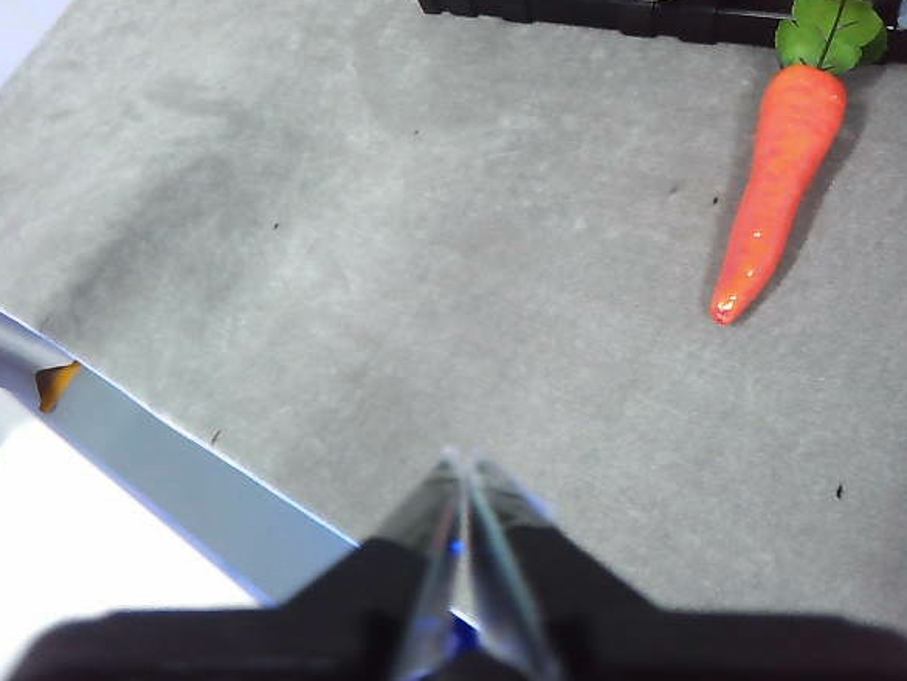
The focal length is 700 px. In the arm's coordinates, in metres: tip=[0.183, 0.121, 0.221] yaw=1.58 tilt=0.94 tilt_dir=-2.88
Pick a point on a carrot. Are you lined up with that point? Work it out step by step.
Carrot: pixel (833, 30)
Spot straight below the gripper: (621, 631)
Offset right in the image ≈ 0.142 m
Offset up in the image ≈ 0.266 m
Image right, in the arm's axes = (cos(yaw), sin(yaw)) = (cos(1.58), sin(1.58)) = (-0.009, 1.000)
Image up, in the arm's axes = (-sin(yaw), cos(yaw)) = (-1.000, -0.009)
Move = offset right * image right + offset up * image up = 0.142 * (-0.009, 1.000) + 0.266 * (-1.000, -0.009) = (-0.267, 0.140) m
Goal = tip + move = (0.183, 0.121) + (-0.267, 0.140) = (-0.084, 0.261) m
Length of the move = sqrt((-0.267)^2 + 0.140^2) = 0.301 m
Lined up (within 0.02 m)? 0.301 >= 0.02, so no
